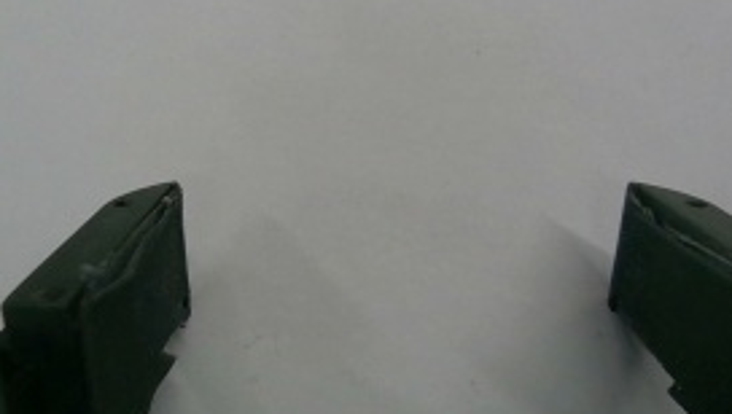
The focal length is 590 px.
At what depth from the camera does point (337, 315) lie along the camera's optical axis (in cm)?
10.3

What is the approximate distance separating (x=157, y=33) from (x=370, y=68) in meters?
0.050

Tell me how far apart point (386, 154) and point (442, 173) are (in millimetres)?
12

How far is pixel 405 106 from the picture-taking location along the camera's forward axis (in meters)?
0.124

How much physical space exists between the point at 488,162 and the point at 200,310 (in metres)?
0.062

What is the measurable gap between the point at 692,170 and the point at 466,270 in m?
0.053

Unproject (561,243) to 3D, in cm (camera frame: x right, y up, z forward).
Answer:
(3.6, -0.7, 11.1)

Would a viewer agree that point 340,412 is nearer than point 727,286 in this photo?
No

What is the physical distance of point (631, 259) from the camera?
0.087 meters

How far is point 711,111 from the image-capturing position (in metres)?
0.127

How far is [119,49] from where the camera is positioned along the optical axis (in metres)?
0.129

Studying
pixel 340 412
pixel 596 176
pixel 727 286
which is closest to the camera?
pixel 727 286

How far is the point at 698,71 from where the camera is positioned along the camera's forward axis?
0.434ft

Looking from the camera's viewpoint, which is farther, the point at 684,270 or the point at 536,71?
the point at 536,71

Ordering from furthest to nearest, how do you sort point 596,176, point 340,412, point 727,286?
point 596,176 → point 340,412 → point 727,286

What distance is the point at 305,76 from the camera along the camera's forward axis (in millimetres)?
127

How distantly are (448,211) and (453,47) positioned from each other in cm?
4.2

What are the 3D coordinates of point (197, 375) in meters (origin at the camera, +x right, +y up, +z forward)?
(-0.028, -0.028, 0.098)

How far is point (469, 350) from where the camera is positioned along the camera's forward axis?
0.333ft

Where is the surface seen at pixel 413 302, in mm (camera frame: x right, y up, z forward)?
(8, -17, 105)

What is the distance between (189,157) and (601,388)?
87 mm

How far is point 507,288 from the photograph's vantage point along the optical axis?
10.7cm

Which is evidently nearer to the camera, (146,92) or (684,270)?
(684,270)
